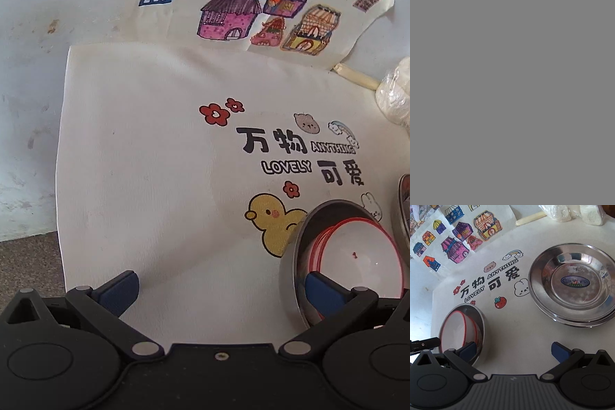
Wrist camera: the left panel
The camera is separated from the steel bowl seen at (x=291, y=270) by 0.152 meters.
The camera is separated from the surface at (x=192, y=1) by 0.235 meters.
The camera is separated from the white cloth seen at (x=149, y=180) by 0.200 meters.
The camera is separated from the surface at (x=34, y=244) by 0.687 meters.
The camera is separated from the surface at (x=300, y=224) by 0.170 meters.
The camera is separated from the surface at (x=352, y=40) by 0.327 meters.
